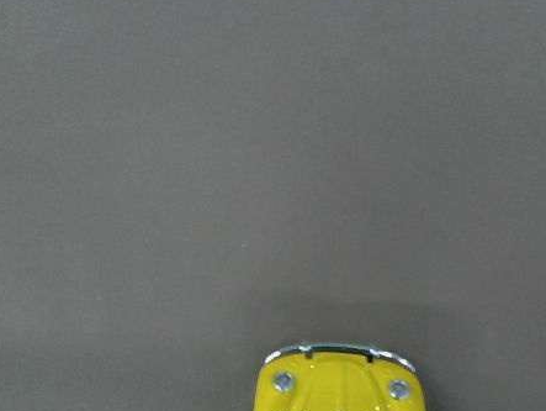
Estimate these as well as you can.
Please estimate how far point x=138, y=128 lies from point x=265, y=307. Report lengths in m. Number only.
0.066

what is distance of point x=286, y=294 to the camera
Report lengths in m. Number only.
0.175

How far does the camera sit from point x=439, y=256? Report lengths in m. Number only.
0.172

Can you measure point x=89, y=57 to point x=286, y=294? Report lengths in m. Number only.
0.092

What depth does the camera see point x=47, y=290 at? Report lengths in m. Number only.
0.177

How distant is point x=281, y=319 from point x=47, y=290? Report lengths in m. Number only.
0.073

